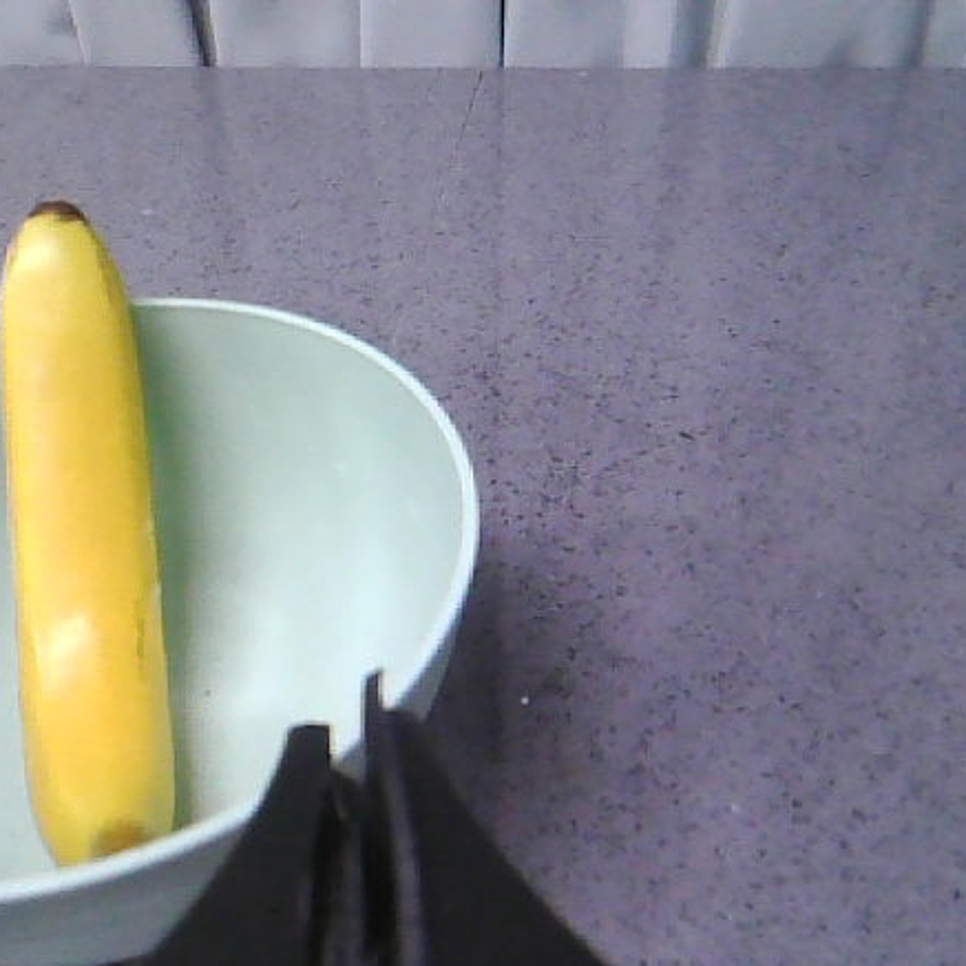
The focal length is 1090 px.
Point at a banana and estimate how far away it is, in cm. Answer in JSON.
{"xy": [100, 757], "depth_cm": 27.7}
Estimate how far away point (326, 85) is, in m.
0.693
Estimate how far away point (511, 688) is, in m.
0.333
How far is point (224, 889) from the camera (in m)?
0.081
